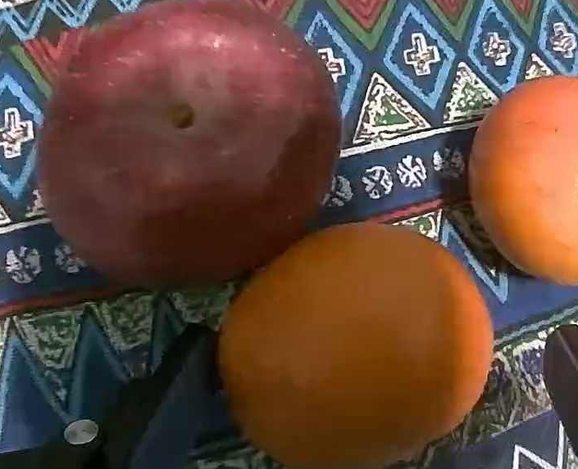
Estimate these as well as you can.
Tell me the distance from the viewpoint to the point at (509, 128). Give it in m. Roughly 0.121 metres.
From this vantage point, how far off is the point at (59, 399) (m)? Roughly 0.132 metres.
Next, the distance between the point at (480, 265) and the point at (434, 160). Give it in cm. Roughly 3.9 centimetres.
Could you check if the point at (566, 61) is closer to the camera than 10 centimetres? Nope.
